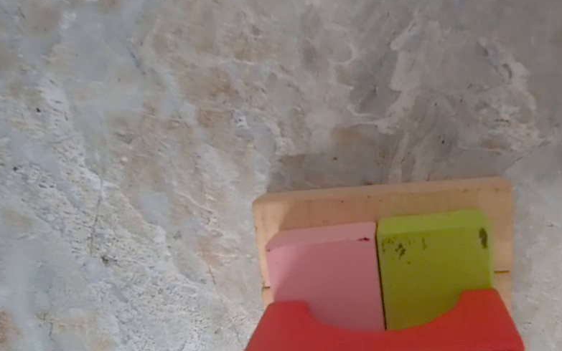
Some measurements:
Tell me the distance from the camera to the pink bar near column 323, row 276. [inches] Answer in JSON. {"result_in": 5.0}
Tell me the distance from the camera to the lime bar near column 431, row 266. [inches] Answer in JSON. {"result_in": 4.7}
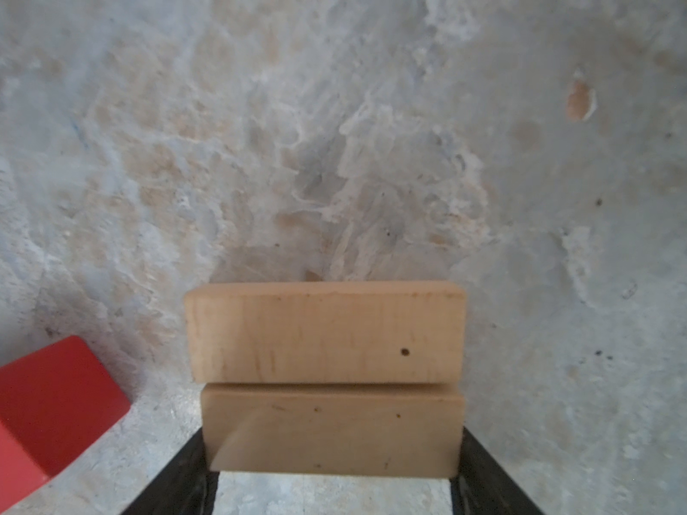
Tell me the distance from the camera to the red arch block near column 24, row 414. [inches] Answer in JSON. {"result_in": 2.7}
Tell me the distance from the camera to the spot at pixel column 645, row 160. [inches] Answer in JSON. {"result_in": 3.4}
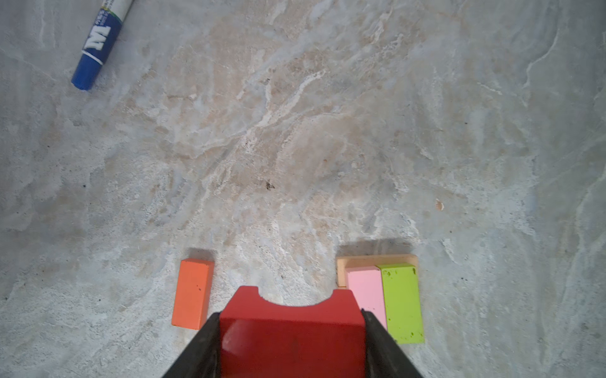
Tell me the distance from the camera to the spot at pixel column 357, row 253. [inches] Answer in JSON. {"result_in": 8.6}
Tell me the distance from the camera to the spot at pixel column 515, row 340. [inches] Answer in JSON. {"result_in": 8.0}
